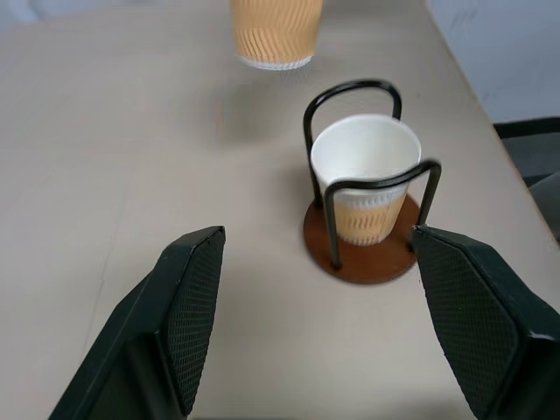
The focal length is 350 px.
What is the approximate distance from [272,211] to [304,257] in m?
0.059

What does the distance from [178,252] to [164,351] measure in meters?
0.022

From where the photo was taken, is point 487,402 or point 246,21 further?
point 246,21

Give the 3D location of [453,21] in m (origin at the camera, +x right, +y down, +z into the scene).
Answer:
(0.418, -0.459, 0.821)

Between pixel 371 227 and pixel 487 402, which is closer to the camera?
pixel 487 402

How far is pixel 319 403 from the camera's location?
24.0cm

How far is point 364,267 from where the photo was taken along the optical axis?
0.926 ft

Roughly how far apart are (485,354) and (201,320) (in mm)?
60

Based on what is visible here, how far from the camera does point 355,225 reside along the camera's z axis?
257mm

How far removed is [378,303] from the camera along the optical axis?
0.890ft

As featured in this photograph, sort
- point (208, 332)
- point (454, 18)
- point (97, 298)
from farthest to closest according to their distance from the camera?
point (454, 18) > point (97, 298) > point (208, 332)

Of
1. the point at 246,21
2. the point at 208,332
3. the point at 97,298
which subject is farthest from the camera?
the point at 97,298

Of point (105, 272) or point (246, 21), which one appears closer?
point (246, 21)

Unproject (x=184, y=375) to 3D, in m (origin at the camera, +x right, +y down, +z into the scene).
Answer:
(-0.019, 0.033, 0.068)

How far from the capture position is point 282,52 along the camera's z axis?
9.55 inches

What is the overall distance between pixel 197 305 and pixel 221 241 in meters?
0.026

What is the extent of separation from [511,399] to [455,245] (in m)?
0.032

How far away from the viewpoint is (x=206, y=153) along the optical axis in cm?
39.2

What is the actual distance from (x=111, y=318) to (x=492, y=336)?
0.072m

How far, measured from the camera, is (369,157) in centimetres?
26.5

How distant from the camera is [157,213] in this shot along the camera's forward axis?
0.359 m

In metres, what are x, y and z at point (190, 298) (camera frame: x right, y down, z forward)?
(-0.019, 0.018, 0.072)

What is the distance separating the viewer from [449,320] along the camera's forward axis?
8.1cm
